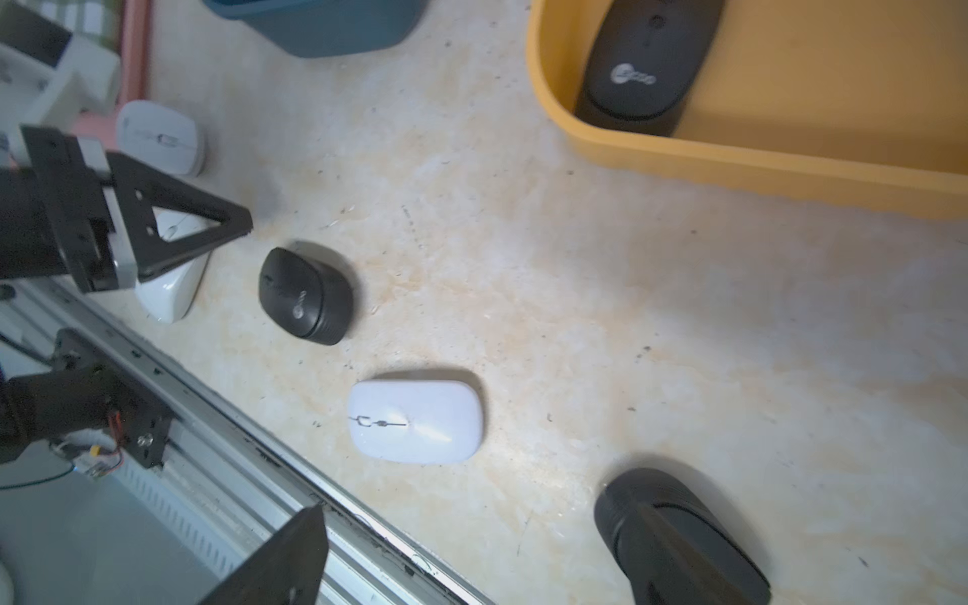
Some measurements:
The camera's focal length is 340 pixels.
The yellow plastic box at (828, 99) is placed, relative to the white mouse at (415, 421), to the right in this shot.
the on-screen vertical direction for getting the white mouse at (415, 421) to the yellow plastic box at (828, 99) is up
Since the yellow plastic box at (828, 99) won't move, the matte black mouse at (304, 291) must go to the right in the image to meet it.
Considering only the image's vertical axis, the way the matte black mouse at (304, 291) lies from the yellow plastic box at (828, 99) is down.
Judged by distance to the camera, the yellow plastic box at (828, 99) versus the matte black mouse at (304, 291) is closer.
